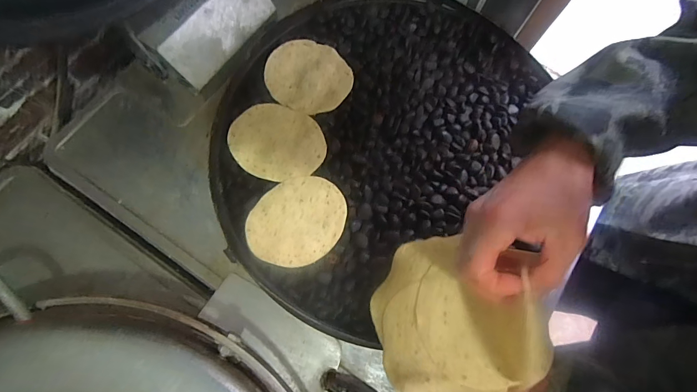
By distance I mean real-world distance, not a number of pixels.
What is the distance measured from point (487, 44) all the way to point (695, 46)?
0.35 m

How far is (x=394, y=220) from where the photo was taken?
533mm

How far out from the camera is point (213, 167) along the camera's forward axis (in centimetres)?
52.4

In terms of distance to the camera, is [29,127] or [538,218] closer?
[538,218]

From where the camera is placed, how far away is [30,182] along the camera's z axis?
0.56 m

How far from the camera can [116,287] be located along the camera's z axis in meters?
0.53

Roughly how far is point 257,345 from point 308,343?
0.07 meters

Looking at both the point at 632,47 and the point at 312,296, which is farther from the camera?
the point at 312,296

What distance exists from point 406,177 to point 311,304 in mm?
229

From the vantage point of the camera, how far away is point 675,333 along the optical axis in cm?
42.0

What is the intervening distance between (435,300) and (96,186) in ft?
1.73

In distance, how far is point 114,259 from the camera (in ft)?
1.77

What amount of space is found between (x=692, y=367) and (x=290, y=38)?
0.67m

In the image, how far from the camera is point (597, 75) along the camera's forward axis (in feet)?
1.03

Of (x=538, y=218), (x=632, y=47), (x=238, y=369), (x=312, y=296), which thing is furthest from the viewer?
(x=312, y=296)

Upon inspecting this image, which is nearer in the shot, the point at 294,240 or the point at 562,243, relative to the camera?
the point at 562,243

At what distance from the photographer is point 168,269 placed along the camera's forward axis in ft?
1.76

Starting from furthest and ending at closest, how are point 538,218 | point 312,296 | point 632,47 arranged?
point 312,296 → point 632,47 → point 538,218

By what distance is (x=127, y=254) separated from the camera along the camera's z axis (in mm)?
541

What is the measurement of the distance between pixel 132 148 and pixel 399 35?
47.9 centimetres

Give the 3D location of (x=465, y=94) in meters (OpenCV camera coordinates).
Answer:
(0.191, -0.165, 0.598)

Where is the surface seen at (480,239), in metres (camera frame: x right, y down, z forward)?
(0.101, 0.033, 0.278)

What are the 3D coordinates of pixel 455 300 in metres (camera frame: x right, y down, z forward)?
(0.107, 0.104, 0.367)
